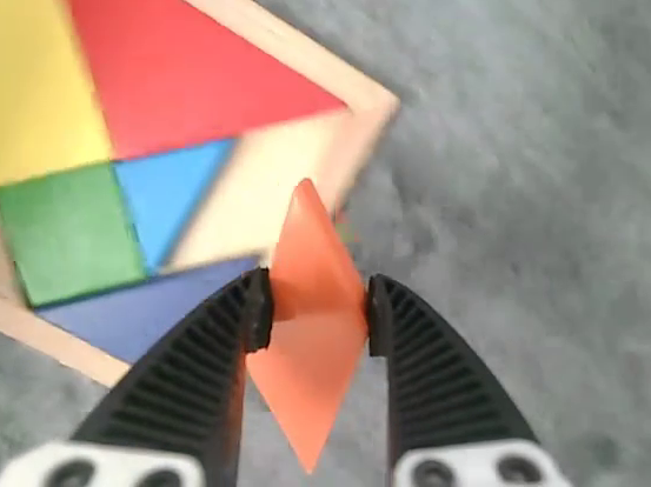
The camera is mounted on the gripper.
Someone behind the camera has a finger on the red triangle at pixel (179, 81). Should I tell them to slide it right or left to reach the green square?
left

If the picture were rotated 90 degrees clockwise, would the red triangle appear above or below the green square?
below

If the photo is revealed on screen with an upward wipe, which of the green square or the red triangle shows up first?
the green square

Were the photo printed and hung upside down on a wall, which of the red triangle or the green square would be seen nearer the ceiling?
the green square

